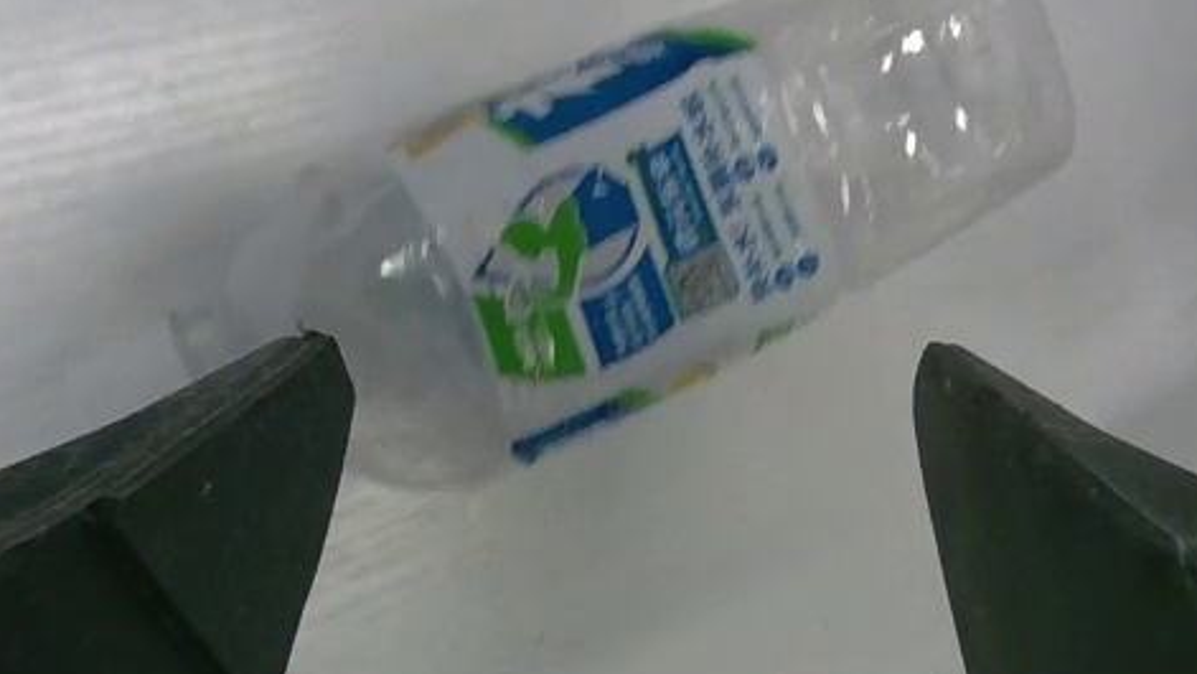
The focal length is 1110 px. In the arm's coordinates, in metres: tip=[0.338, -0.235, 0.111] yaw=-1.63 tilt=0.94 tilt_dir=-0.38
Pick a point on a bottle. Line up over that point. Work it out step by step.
Bottle: at (712, 212)
Going straight down, the gripper lands at: (541, 331)
Gap right in the image ≈ 0.032 m
Gap up in the image ≈ 0.021 m
Image right, in the arm's axes = (cos(yaw), sin(yaw)) = (cos(-1.63), sin(-1.63)) = (-0.059, -0.998)
Image up, in the arm's axes = (-sin(yaw), cos(yaw)) = (0.998, -0.059)
Move = gap right · image right + gap up · image up = 0.032 · (-0.059, -0.998) + 0.021 · (0.998, -0.059) = (0.019, -0.033) m
New position = tip + move = (0.338, -0.235) + (0.019, -0.033) = (0.357, -0.268) m
Distance to move = √(0.019² + (-0.033)²) = 0.038 m
Already lined up (within 0.02 m)? 0.038 ≥ 0.02, so no
